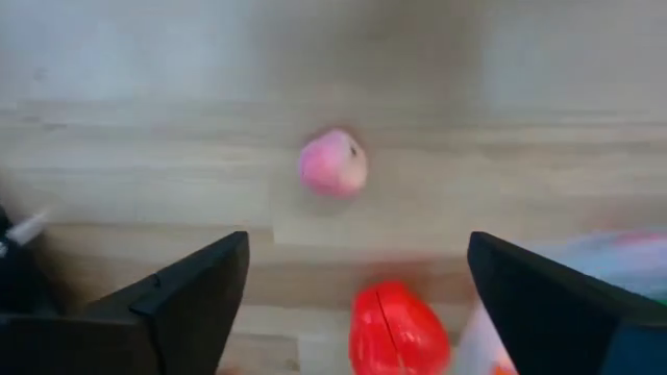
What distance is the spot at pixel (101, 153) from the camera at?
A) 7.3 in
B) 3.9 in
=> A) 7.3 in
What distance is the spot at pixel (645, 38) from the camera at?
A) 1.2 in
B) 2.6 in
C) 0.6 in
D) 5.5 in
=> D) 5.5 in
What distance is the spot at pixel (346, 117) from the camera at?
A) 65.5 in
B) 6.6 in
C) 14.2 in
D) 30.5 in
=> B) 6.6 in
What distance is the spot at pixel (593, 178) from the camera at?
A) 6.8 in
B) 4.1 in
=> A) 6.8 in
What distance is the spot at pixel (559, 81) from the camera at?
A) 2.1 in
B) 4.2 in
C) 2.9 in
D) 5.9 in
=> D) 5.9 in
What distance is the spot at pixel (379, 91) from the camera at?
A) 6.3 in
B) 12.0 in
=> A) 6.3 in
